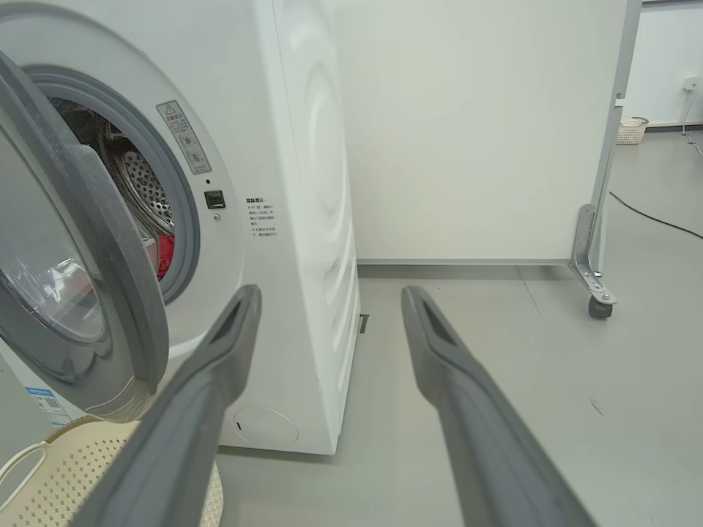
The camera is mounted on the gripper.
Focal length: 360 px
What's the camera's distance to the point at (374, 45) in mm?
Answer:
823
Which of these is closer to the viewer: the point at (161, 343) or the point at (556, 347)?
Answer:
point at (161, 343)
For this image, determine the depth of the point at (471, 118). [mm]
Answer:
865
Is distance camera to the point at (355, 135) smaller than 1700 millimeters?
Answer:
Yes.
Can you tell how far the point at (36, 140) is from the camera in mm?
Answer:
217
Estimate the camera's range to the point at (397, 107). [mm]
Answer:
871
